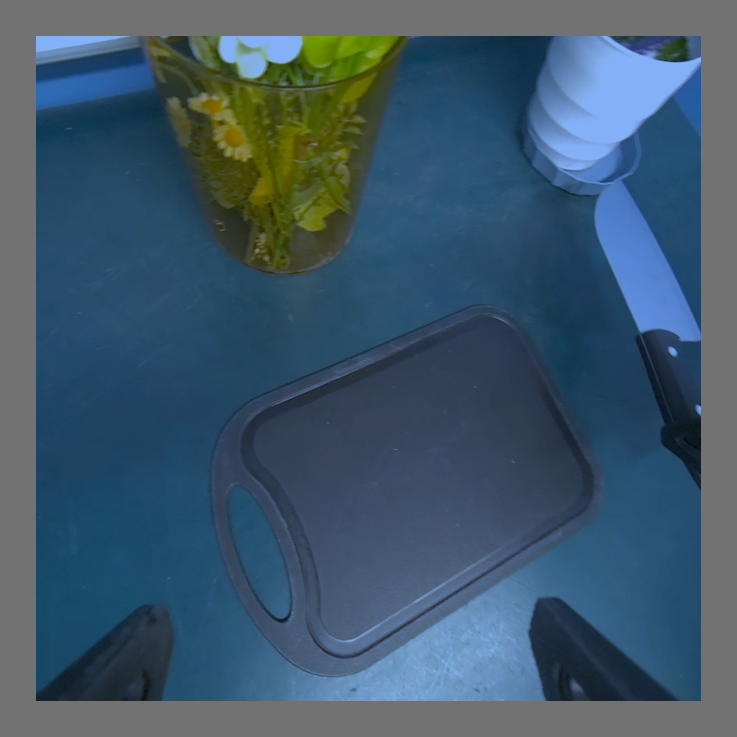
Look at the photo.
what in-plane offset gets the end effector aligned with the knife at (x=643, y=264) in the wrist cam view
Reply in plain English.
The alignment correction needed for the knife at (x=643, y=264) in the gripper's own frame is 25 cm to the right and 3 cm up.

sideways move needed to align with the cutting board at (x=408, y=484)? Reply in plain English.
The arm's lateral step to align the jaws with the cutting board at (x=408, y=484) is 4 cm to the right.

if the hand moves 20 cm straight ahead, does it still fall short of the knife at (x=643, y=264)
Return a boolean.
True

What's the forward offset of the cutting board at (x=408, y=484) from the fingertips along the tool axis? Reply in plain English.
In the pointing direction, the distance still to close between the jaws and the cutting board at (x=408, y=484) is 17 cm.

